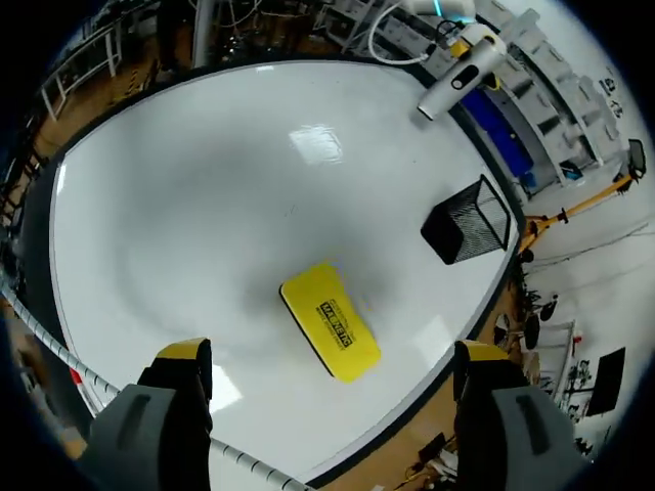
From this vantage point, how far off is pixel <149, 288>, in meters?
Along the camera's viewing axis, pixel <149, 288> is 0.150 m out.

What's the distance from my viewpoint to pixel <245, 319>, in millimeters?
Pixel <245, 319> lies at roughly 178 mm from the camera.

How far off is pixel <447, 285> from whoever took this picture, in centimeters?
Relative to the camera, pixel <447, 285> sits at a depth of 27.1 cm.

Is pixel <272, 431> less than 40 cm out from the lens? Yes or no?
Yes

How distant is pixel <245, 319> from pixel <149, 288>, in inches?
Pixel <245, 319> lies at a distance from pixel <149, 288> of about 4.1 in.

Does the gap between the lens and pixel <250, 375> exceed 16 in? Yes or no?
No

